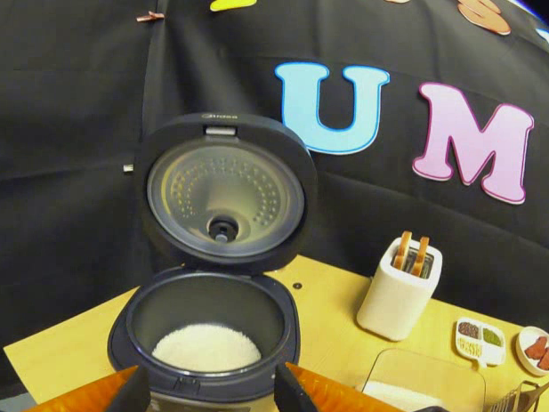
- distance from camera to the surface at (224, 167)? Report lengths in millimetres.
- Maybe 330 millimetres.
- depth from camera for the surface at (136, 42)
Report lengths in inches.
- Close to 32.4 inches.
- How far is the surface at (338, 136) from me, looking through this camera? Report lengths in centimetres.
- I'd say 75.5 centimetres.
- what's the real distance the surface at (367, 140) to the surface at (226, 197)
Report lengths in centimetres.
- About 51.9 centimetres apart.
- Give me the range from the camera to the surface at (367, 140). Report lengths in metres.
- 0.723 metres from the camera.
